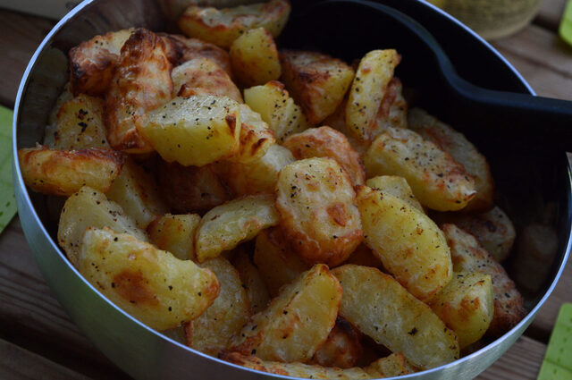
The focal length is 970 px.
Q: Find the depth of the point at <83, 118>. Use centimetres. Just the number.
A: 49.0
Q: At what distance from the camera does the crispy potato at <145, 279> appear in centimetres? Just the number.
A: 41.7
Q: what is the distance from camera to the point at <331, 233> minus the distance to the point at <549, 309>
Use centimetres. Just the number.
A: -13.7
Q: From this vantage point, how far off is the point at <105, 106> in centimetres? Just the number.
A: 49.8
